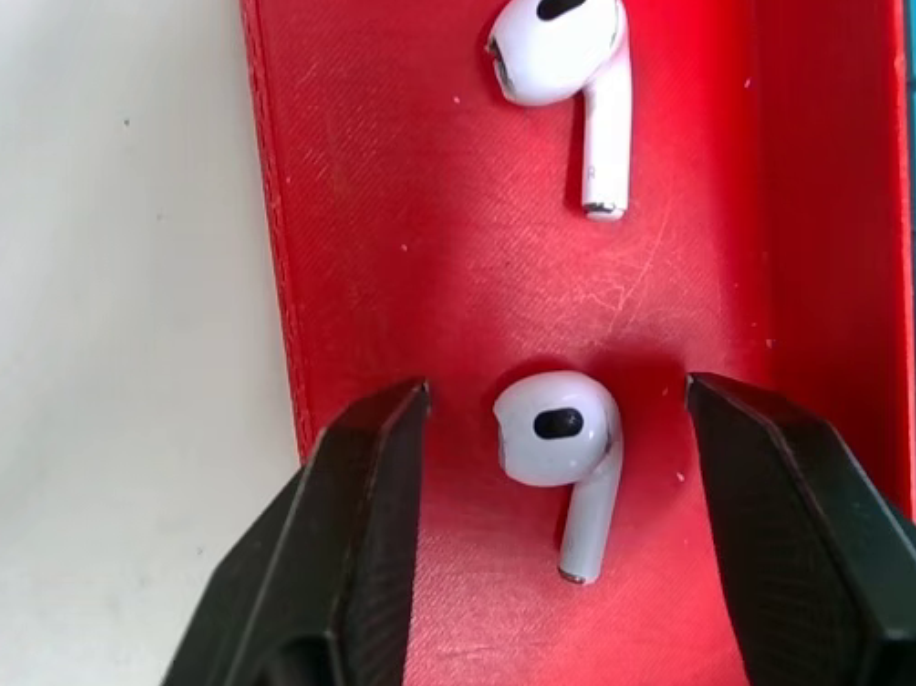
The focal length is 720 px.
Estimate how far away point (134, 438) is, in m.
0.120
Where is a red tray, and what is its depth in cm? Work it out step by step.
Position in the image: (437, 247)
Edge pixels: (284, 315), (910, 297)
Apparent span = √((910 − 284)² + (315 − 297)²) = 626 px
True span ≈ 8.7 cm
Distance from the camera = focal length × true span ÷ apparent span = 720 × 8.7 ÷ 626 = 10.0 cm
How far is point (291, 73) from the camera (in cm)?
10.7
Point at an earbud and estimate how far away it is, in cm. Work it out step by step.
Position in the image: (557, 44)
Edge pixels: (510, 100), (630, 90)
Apparent span = √((630 − 510)² + (100 − 90)²) = 120 px
True span ≈ 1.8 cm
Distance from the camera = focal length × true span ÷ apparent span = 720 × 1.8 ÷ 120 = 10.8 cm
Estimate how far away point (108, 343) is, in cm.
11.8
